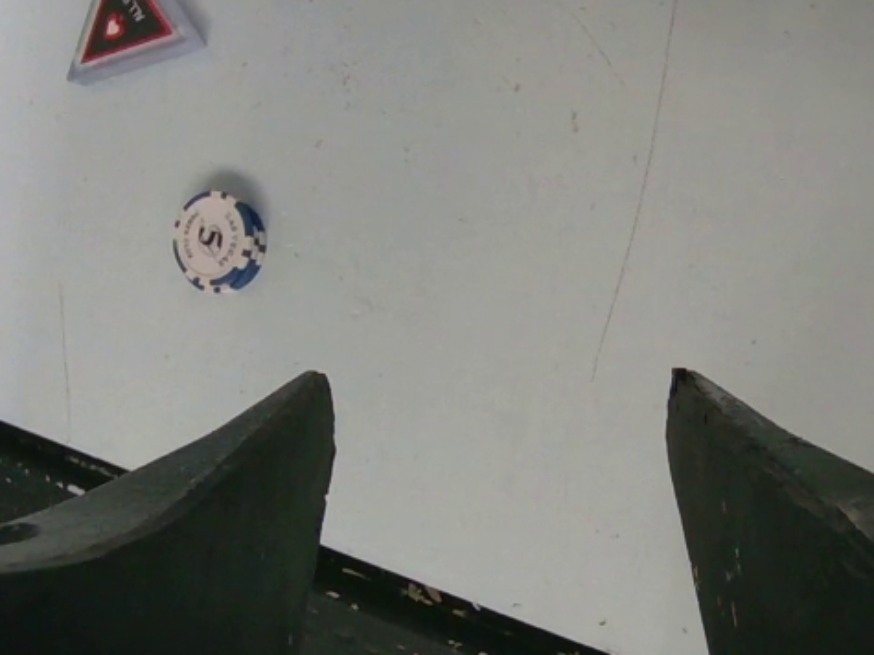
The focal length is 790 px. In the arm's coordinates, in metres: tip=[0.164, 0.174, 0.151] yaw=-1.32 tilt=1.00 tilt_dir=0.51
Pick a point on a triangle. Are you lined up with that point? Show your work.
Triangle: at (140, 32)
Going straight down, the gripper lands at: (647, 370)
Error right in the picture ~ -0.218 m
Error up in the picture ~ 0.148 m
Picture right, in the arm's axes = (cos(yaw), sin(yaw)) = (cos(-1.32), sin(-1.32)) = (0.248, -0.969)
Picture up, in the arm's axes = (-sin(yaw), cos(yaw)) = (0.969, 0.248)
Move = error right * picture right + error up * picture up = -0.218 * (0.248, -0.969) + 0.148 * (0.969, 0.248) = (0.089, 0.248) m
Target = tip + move = (0.164, 0.174) + (0.089, 0.248) = (0.253, 0.422) m
Distance to move = sqrt(0.089**2 + 0.248**2) = 0.263 m
Lined up (within 0.02 m)? 0.263 >= 0.02, so no
